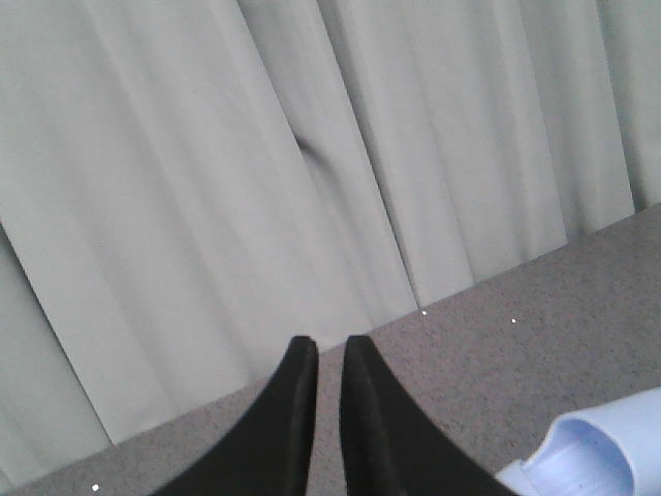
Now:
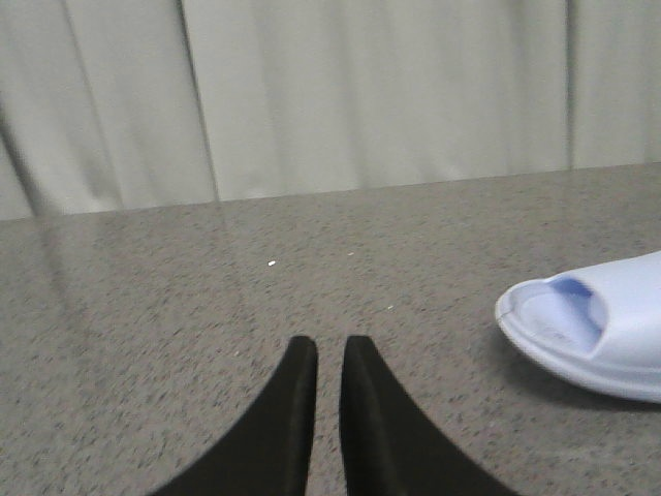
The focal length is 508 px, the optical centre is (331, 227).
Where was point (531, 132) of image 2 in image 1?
[381, 293]
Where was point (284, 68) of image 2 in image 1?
[148, 312]
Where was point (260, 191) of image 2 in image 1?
[153, 421]
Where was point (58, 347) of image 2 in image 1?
out of view
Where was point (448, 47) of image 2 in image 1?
[293, 250]
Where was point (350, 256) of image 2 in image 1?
out of view
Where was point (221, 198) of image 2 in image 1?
[115, 441]
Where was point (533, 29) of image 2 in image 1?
[357, 219]
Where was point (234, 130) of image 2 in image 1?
[112, 379]
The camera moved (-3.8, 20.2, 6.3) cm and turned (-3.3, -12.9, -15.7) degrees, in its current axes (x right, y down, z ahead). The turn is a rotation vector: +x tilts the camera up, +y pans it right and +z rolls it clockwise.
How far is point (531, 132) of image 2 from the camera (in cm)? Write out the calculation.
Same point in image 1: (381, 293)
Lens distortion: small
Without the rotation = (381, 293) rotated by (3.3, 12.9, 15.7) degrees = (482, 293)
Parallax in y = 293 - 132 = 161 px
Pixels from centre = 293 - 227 = 66 px
Depth = (focal length · move down - pixels from centre · move ahead) / parallax = (508 · 20.2 - 66 · 6.3) / 161 = (10261.6 - 415.8) / 161 = 9845.8 / 161 = 61.2 cm
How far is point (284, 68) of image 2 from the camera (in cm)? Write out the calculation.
Same point in image 1: (148, 312)
Lens distortion: small
Without the rotation = (148, 312) rotated by (3.3, 12.9, 15.7) degrees = (258, 244)
Parallax in y = 244 - 68 = 176 px
Pixels from centre = 244 - 227 = 17 px
Depth = (focal length · move down - pixels from centre · move ahead) / parallax = (508 · 20.2 - 17 · 6.3) / 176 = (10261.6 - 107.1) / 176 = 10154.5 / 176 = 57.7 cm
